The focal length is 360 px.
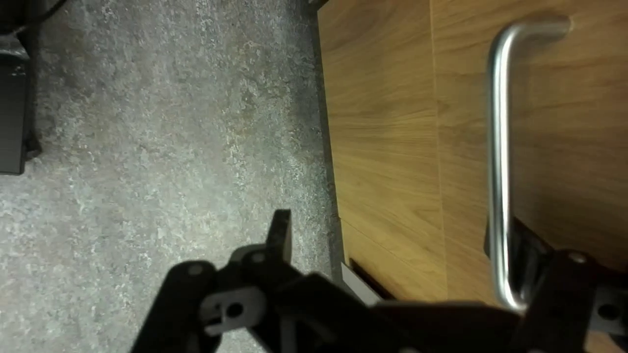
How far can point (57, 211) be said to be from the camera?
0.78 meters

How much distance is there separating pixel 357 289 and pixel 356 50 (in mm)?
512

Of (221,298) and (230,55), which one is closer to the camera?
(221,298)

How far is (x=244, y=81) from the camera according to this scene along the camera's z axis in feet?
2.81

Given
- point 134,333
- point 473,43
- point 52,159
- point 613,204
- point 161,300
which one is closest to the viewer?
point 161,300

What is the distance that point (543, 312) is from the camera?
0.09 m

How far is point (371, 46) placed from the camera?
60.5cm

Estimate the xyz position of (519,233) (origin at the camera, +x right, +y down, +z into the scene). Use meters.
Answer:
(0.077, 0.021, 0.136)

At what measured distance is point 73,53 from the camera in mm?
745

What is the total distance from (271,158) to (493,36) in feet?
2.05

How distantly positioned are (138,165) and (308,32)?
1.681 feet

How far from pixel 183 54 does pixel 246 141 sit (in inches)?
9.43

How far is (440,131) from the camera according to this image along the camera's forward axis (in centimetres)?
46.8

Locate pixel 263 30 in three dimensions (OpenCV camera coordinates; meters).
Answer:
(-0.123, -0.348, 0.855)

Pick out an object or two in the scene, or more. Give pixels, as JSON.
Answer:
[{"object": "silver bar handle", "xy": [499, 162]}]

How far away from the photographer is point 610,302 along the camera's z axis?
11.1 centimetres

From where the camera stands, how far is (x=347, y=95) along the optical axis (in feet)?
2.41

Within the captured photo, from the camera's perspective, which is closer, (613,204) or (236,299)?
(236,299)
